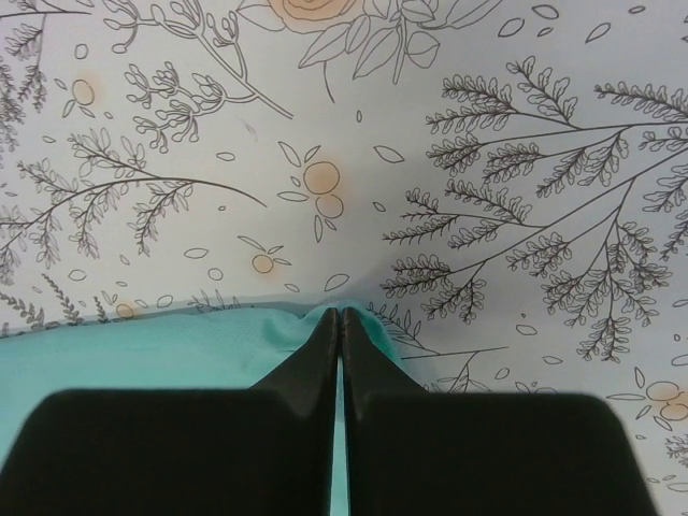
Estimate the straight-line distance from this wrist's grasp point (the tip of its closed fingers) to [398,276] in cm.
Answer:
2.5

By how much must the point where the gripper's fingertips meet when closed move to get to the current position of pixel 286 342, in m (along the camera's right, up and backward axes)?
(-0.022, -0.012, -0.019)

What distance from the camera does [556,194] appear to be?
12.5 cm

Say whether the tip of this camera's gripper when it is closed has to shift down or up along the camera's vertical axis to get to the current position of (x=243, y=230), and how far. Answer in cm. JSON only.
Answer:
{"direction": "up", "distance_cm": 3.1}

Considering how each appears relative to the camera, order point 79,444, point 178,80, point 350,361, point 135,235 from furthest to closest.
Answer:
point 135,235, point 178,80, point 350,361, point 79,444

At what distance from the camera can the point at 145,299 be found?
0.18 metres

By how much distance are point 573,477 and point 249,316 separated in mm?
152

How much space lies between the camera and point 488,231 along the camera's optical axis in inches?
5.32

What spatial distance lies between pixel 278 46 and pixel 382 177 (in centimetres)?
5.1

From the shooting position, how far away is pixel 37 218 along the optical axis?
0.597 feet

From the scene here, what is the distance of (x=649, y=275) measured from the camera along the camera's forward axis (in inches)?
5.04

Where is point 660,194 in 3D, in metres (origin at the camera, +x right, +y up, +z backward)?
(0.090, 0.019, -0.118)

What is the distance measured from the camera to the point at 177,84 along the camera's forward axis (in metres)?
0.14

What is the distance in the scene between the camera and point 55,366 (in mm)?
214

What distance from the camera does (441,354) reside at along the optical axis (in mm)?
158

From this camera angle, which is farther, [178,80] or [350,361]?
[178,80]

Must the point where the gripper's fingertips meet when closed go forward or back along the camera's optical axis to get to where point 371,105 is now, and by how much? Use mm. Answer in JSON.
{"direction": "back", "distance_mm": 21}

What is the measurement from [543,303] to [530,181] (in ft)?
0.14

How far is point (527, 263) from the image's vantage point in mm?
136

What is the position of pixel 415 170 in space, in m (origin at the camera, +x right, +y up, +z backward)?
(0.022, 0.029, -0.133)

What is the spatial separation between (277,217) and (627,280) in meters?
0.12

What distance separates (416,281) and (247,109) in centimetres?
8.1

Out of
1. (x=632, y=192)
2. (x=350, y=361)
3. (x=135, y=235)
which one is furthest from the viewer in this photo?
(x=135, y=235)

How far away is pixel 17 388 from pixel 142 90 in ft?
0.61

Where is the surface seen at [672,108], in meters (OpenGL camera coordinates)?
(0.086, 0.041, -0.110)

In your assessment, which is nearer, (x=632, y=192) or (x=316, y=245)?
(x=632, y=192)
